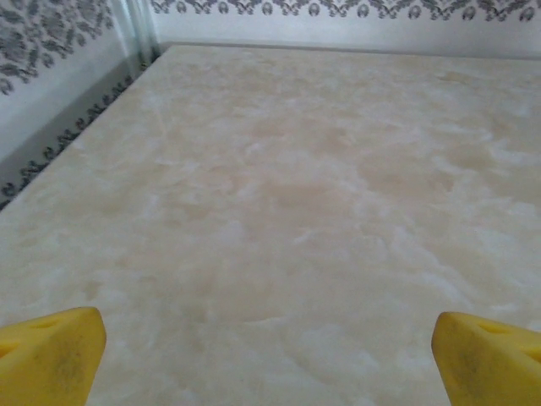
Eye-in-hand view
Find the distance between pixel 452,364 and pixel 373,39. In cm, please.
43.1 cm.

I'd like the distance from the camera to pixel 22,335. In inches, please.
2.9 in.

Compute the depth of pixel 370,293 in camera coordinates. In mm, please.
191 mm.

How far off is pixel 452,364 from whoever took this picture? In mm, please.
85 mm.

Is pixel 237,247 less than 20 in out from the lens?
Yes.

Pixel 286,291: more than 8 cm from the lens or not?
Yes.

